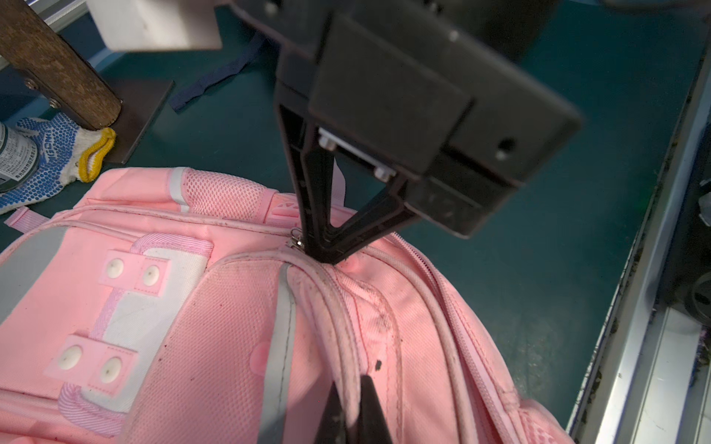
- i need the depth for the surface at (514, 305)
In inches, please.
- Approximately 7.6 inches
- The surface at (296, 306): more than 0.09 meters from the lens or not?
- Yes
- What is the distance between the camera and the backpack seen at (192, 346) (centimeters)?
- Approximately 14.0 centimeters
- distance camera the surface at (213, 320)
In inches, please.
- Approximately 5.7 inches
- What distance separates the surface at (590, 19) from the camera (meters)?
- Approximately 0.299 meters
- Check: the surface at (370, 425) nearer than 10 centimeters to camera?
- Yes
